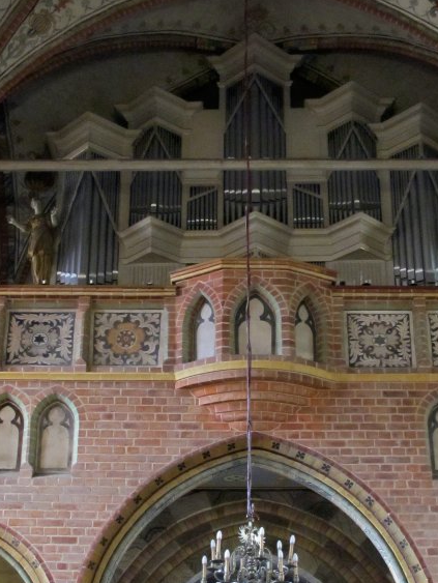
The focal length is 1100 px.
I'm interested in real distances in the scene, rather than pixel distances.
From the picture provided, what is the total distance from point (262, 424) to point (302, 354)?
3.33 feet

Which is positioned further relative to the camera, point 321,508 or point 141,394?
point 321,508

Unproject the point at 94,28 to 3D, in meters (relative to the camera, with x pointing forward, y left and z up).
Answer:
(16.50, 1.83, 3.88)

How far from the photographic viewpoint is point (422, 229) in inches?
655

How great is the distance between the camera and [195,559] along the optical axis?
18001 mm

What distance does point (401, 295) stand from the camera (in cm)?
1425

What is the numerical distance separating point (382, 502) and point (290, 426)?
4.77 feet

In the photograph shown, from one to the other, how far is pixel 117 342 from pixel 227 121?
17.5ft

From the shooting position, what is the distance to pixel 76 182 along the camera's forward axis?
57.9ft

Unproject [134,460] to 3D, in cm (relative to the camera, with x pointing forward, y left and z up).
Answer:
(1346, 104, -206)

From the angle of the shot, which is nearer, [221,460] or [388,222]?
[221,460]

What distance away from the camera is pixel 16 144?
18.7 metres

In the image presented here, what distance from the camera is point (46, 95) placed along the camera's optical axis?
61.0 ft

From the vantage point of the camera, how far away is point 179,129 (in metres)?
18.1

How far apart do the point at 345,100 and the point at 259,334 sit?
5525 mm

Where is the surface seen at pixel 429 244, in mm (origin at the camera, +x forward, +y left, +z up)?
(16467, -3142, 696)

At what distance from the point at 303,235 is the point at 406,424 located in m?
4.11

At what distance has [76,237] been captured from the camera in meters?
16.9

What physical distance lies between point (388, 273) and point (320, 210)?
1.49m

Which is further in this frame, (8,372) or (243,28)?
(243,28)

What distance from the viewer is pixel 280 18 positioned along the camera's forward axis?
59.7ft
